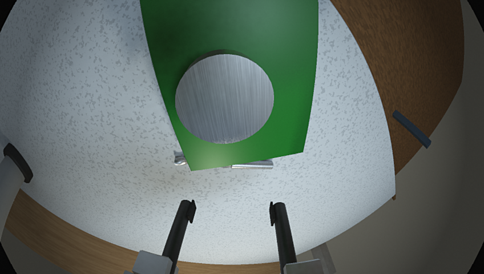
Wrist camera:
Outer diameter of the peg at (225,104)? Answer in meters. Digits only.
0.03

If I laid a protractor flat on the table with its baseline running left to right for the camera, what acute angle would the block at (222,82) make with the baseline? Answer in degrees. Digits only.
85

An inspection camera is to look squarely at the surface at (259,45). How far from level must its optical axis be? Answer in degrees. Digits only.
90

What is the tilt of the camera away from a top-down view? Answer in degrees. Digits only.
39

